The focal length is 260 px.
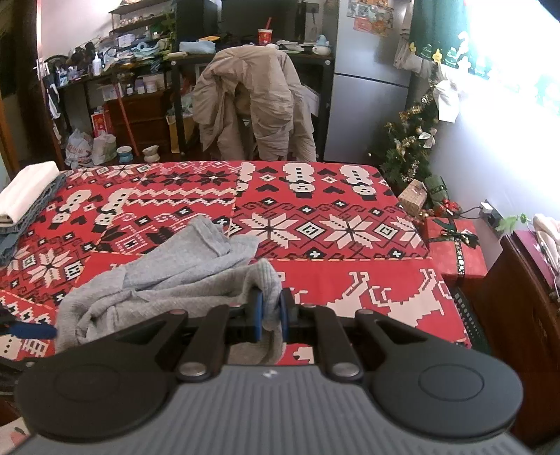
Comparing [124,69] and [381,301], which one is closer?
[381,301]

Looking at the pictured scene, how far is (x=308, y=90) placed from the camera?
1.414 meters

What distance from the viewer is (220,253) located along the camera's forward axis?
12.63 inches

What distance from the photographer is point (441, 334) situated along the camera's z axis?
24.8cm

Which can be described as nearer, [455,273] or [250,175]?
[250,175]

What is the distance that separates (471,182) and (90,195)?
1421mm

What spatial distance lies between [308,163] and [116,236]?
432mm

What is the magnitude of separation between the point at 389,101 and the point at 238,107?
96.8 centimetres

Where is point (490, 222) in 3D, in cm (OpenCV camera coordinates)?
(89.4, -3.2, 76.5)

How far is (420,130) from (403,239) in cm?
112.2

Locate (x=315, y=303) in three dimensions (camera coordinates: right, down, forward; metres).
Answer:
(0.054, 0.086, 0.295)

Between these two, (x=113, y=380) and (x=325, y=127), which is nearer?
(x=113, y=380)

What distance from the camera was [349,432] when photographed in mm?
34

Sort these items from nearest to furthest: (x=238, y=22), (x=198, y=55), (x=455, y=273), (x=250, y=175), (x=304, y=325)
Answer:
(x=304, y=325) → (x=250, y=175) → (x=455, y=273) → (x=198, y=55) → (x=238, y=22)

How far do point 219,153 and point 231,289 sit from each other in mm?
1279

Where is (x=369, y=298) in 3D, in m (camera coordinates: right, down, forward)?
(0.124, 0.085, 0.298)

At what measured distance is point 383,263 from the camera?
0.343m

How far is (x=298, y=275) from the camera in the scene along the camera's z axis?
0.330m

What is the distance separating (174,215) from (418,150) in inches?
53.05

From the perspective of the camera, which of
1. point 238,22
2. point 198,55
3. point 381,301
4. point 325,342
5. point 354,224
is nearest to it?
point 325,342

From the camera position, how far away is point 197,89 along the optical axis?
1.023 m

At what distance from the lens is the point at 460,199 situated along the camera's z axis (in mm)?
1011

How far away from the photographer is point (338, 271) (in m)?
0.333
